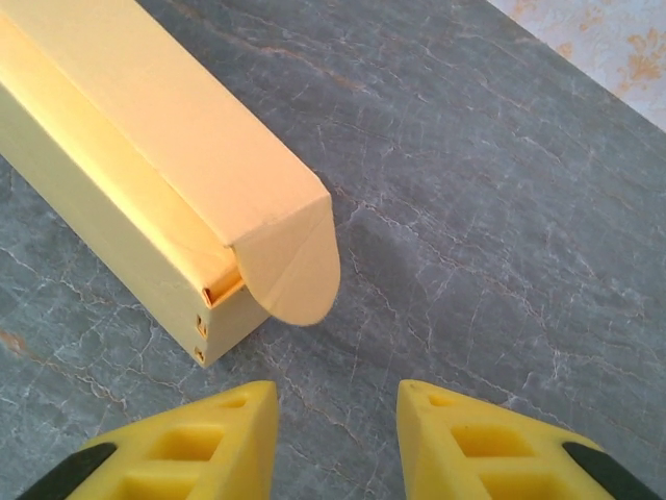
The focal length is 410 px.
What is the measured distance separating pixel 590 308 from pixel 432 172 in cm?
13.7

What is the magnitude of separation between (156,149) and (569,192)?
1.028 feet

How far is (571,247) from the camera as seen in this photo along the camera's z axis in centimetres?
28.4

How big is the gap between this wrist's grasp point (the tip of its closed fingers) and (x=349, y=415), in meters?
0.111

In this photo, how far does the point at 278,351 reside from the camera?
7.95 inches

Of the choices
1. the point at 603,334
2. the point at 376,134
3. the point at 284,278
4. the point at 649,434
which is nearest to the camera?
the point at 284,278

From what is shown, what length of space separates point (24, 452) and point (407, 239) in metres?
0.211

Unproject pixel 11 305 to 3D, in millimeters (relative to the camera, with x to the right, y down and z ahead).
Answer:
(-150, 27, 185)

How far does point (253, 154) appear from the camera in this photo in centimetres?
10.1

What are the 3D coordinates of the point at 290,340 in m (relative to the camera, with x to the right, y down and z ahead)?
(-0.024, 0.047, 0.207)

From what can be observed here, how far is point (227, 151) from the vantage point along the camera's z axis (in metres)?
0.099

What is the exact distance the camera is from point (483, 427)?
7.1 centimetres

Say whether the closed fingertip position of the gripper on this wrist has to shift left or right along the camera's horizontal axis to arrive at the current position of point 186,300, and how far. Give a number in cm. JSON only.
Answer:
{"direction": "left", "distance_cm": 4.0}

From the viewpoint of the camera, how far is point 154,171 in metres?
0.092

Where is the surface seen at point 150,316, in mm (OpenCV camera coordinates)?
(-91, 34, 197)

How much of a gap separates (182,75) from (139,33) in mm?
18

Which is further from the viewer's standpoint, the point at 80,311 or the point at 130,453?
the point at 80,311

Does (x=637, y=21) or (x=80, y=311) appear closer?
(x=80, y=311)

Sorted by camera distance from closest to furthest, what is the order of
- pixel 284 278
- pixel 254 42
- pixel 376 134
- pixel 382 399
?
pixel 284 278, pixel 382 399, pixel 376 134, pixel 254 42

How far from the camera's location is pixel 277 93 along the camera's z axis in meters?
0.296

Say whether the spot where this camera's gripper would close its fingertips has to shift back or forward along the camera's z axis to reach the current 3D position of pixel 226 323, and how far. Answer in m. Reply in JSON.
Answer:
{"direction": "forward", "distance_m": 0.027}

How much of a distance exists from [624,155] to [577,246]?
5.34 inches

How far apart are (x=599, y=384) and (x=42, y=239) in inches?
12.37

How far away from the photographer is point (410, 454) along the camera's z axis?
8.2cm

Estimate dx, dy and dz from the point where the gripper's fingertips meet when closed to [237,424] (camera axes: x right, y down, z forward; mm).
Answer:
(-18, -4, -23)

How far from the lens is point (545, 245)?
279 millimetres

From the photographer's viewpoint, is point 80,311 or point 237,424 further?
point 80,311
